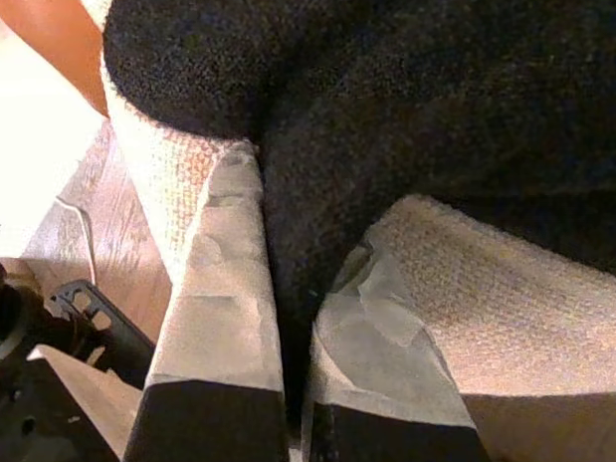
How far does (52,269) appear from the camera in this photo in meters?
1.615

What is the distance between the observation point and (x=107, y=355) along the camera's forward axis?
62.1 centimetres

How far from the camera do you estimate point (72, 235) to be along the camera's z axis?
159.0 cm

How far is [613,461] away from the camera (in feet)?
2.387

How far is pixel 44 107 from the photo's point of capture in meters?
1.796

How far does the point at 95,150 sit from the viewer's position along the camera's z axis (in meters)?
1.577

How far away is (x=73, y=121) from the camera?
166.4cm

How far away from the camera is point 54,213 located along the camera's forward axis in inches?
65.29

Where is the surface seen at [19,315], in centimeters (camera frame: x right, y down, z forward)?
(-27.8, 8.2, 59.1)

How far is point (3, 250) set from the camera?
1816 millimetres
